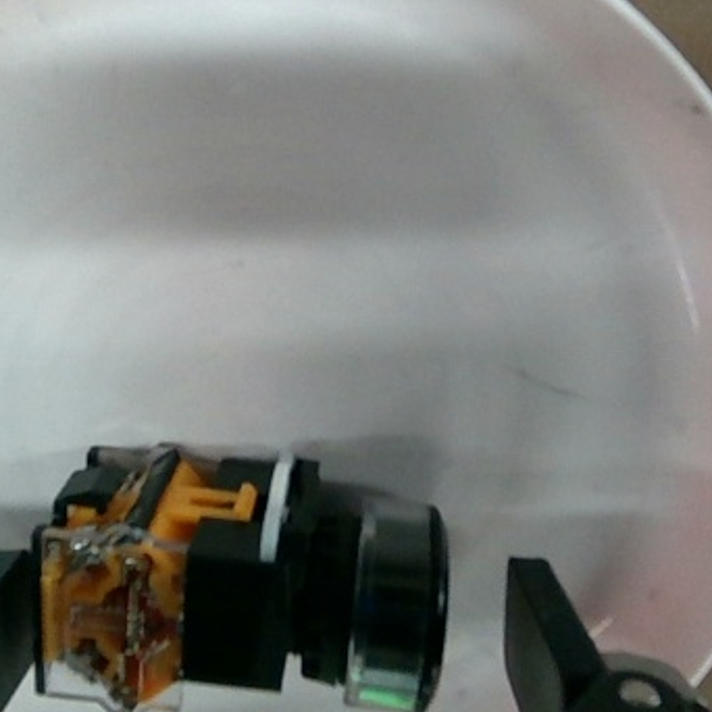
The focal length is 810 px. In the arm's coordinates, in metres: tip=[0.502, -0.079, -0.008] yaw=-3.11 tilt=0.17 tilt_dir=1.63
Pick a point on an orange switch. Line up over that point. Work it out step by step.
Orange switch: at (209, 581)
Spot straight below the gripper: (276, 575)
Gap right in the picture ≈ -0.008 m
Gap up in the picture ≈ 0.022 m
Picture right, in the arm's axes = (cos(yaw), sin(yaw)) = (cos(-3.11), sin(-3.11)) = (-1.000, -0.032)
Picture up, in the arm's axes = (-sin(yaw), cos(yaw)) = (0.032, -1.000)
Move = gap right × picture right + gap up × picture up = -0.008 × (-1.000, -0.032) + 0.022 × (0.032, -1.000) = (0.009, -0.022) m
New position = tip + move = (0.502, -0.079) + (0.009, -0.022) = (0.511, -0.101) m
Length of the move = √(0.009² + (-0.022)²) = 0.024 m
Lined up before the move (within 0.02 m)? 0.024 ≥ 0.02, so no
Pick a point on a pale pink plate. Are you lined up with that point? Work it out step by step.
Pale pink plate: at (282, 92)
Spot straight below the gripper: (276, 575)
Gap right in the picture ≈ 0.004 m
Gap up in the picture ≈ 0.096 m
Picture right, in the arm's axes = (cos(yaw), sin(yaw)) = (cos(-3.11), sin(-3.11)) = (-1.000, -0.032)
Picture up, in the arm's axes = (-sin(yaw), cos(yaw)) = (0.032, -1.000)
Move = gap right × picture right + gap up × picture up = 0.004 × (-1.000, -0.032) + 0.096 × (0.032, -1.000) = (-0.001, -0.096) m
New position = tip + move = (0.502, -0.079) + (-0.001, -0.096) = (0.501, -0.175) m
Length of the move = √((-0.001)² + (-0.096)²) = 0.096 m
Lined up (within 0.02 m)? 0.096 ≥ 0.02, so no
